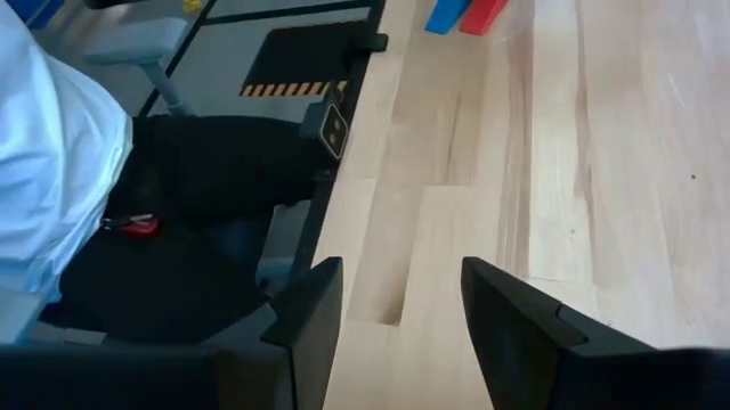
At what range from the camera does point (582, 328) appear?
0.063m

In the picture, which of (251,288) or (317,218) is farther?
(251,288)

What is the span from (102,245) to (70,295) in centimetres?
10.8

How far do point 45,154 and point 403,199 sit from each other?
604 millimetres

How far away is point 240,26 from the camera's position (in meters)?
2.196

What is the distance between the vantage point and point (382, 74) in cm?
43.7

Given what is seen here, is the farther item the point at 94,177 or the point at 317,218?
the point at 94,177

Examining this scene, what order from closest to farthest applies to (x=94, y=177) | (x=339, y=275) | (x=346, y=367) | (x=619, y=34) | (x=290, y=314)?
(x=290, y=314) < (x=339, y=275) < (x=346, y=367) < (x=619, y=34) < (x=94, y=177)

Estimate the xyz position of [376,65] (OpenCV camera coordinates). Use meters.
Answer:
(0.011, -0.172, 0.448)

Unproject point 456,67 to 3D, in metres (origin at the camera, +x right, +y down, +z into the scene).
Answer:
(0.099, -0.155, 0.409)

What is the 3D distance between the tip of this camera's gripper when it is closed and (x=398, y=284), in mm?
210

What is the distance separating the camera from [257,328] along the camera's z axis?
64 mm

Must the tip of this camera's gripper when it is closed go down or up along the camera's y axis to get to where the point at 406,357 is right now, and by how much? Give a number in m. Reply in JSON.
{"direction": "down", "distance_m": 0.097}

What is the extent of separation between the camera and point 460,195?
1.101 ft

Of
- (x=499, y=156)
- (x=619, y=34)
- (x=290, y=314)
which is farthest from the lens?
(x=619, y=34)

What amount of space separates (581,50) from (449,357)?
0.327 meters

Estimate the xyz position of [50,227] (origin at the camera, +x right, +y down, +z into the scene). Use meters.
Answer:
(-0.554, 0.035, 0.640)

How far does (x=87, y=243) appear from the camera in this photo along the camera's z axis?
0.692m

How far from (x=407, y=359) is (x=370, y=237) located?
0.110 m

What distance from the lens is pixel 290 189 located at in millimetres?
764

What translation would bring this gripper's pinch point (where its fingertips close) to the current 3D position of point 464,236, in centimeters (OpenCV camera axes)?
(7.2, 0.6, 20.7)

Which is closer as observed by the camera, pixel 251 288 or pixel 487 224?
pixel 487 224

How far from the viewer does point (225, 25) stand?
2251mm

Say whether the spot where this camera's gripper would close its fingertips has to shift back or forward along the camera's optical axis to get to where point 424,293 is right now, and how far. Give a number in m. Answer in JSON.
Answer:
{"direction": "forward", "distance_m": 0.194}

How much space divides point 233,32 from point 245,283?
1.985 m

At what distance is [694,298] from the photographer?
9.85 inches

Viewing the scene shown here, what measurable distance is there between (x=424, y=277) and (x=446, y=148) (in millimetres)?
131
